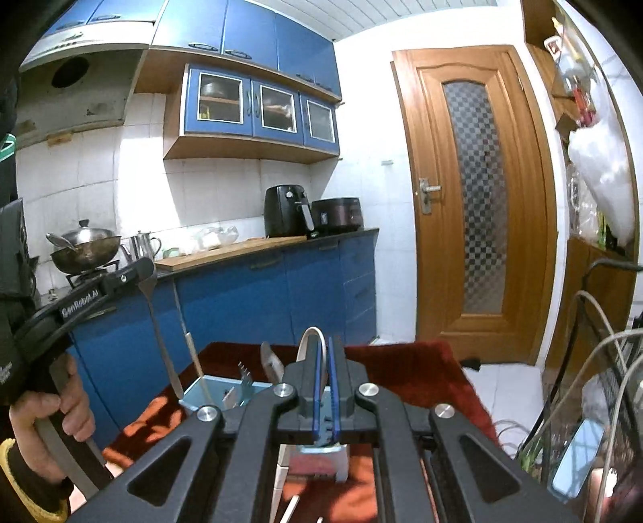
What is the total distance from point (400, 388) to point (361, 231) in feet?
3.723

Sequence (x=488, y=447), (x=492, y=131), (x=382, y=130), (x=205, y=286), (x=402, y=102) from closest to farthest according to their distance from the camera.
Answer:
(x=488, y=447), (x=205, y=286), (x=492, y=131), (x=402, y=102), (x=382, y=130)

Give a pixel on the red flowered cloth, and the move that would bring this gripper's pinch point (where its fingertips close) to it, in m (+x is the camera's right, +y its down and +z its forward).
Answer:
(402, 370), offset (0.147, 0.133, 0.291)

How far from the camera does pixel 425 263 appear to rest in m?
1.213

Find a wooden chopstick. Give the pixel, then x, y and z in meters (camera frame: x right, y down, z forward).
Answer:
(195,361), at (-0.161, 0.105, 0.271)

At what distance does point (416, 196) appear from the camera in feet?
3.967

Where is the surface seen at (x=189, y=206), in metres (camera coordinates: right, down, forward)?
(-0.697, -0.378, 1.119)

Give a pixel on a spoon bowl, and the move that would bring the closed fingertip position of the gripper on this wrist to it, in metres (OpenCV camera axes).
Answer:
(271, 361), offset (-0.055, 0.052, 0.123)

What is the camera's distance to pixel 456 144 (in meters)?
0.980

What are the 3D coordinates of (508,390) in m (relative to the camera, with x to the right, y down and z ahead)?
(0.981, 0.581, 0.921)

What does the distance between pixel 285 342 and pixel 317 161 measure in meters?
1.279

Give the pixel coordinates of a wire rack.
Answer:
[607, 359]

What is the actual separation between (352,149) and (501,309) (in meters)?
1.363

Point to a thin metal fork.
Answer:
(154, 322)

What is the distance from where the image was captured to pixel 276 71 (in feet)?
3.152

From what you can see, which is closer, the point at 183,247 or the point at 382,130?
the point at 183,247

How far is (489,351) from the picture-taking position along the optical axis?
114.7cm

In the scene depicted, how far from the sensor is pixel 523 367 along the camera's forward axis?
1.038 metres

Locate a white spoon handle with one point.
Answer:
(303, 346)

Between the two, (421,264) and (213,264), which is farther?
(421,264)

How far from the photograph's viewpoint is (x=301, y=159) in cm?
155.8

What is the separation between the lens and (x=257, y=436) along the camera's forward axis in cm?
5.7

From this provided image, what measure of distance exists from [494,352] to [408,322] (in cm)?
62.7
